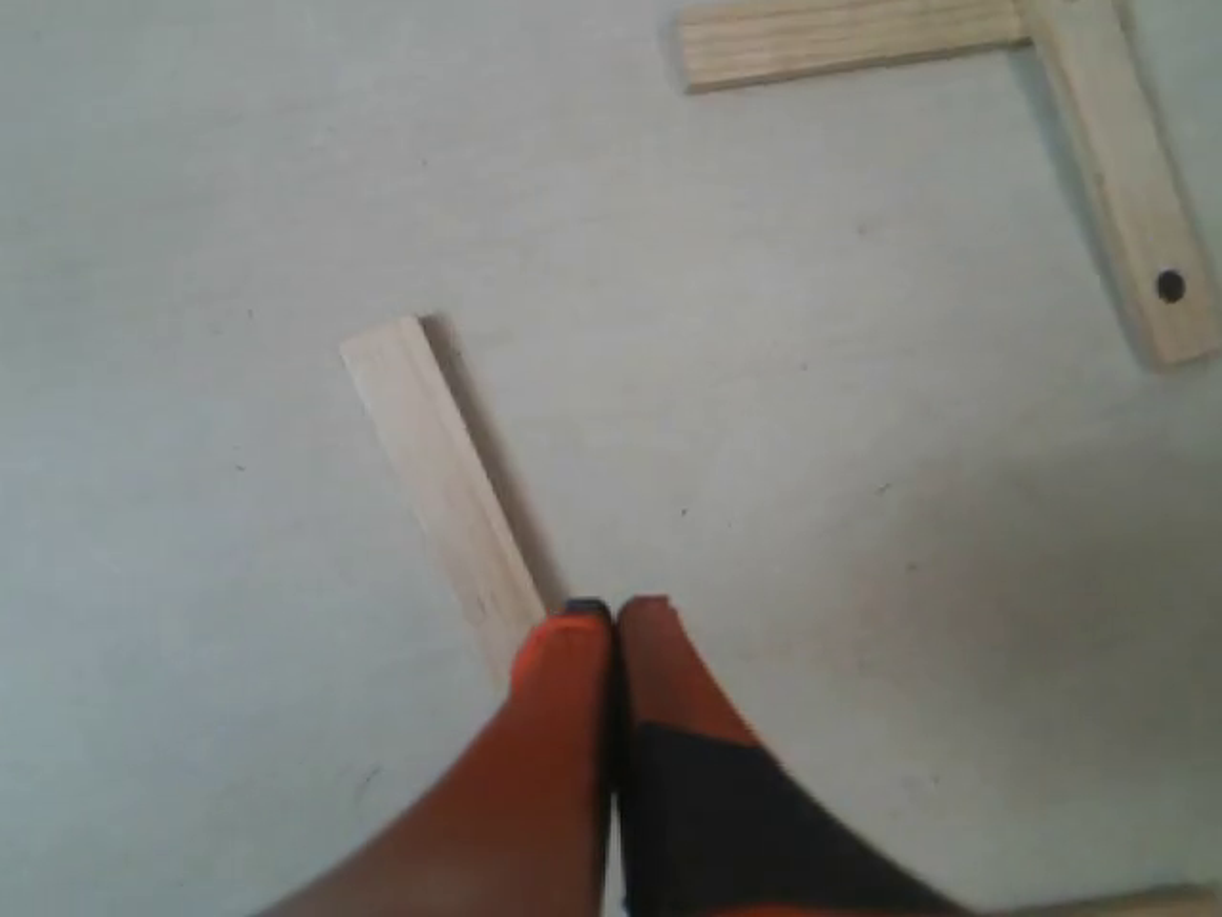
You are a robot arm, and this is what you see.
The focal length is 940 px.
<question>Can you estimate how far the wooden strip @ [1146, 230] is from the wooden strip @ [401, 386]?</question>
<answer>17.5cm</answer>
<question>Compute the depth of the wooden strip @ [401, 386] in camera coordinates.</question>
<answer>20.2cm</answer>
